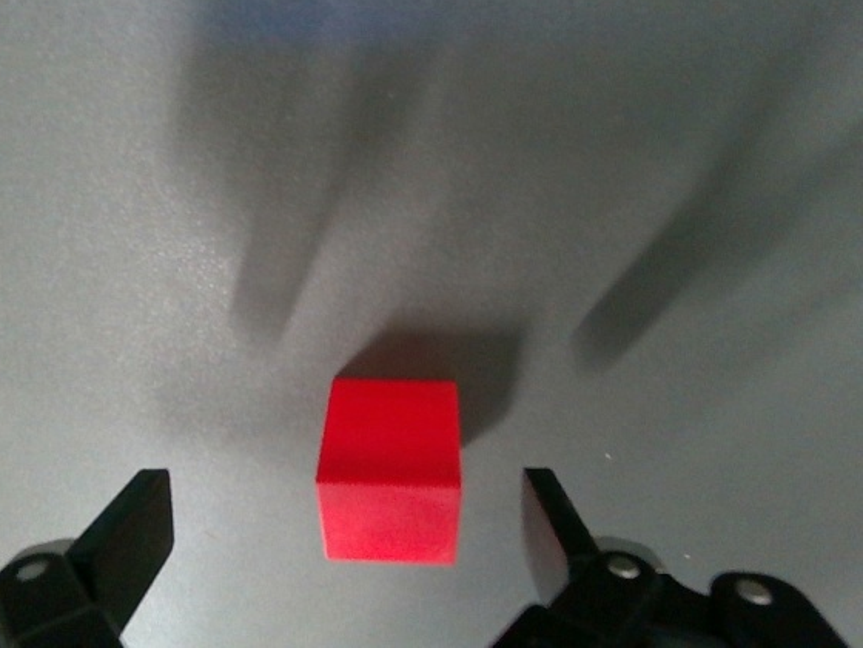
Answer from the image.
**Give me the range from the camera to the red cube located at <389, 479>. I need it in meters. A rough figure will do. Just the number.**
0.14

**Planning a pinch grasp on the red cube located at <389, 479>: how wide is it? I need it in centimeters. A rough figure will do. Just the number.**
3

